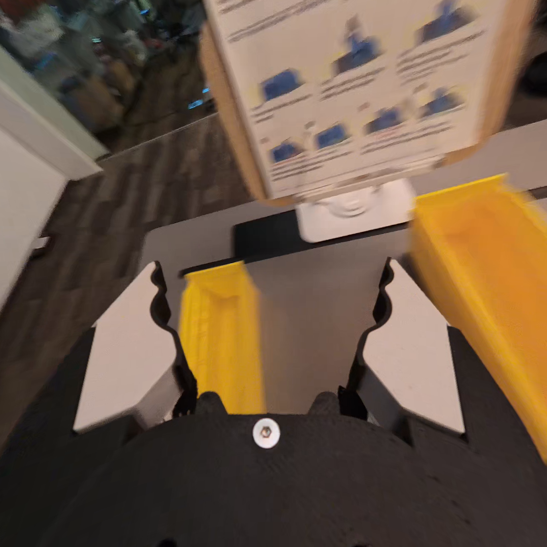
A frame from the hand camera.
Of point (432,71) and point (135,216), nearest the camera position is point (432,71).
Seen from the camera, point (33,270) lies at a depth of 2130 millimetres.
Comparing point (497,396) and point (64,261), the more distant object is point (64,261).
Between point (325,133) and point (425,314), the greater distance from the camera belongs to point (325,133).
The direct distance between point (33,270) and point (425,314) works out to 3068 millimetres.
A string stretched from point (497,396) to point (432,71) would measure 353 millimetres.
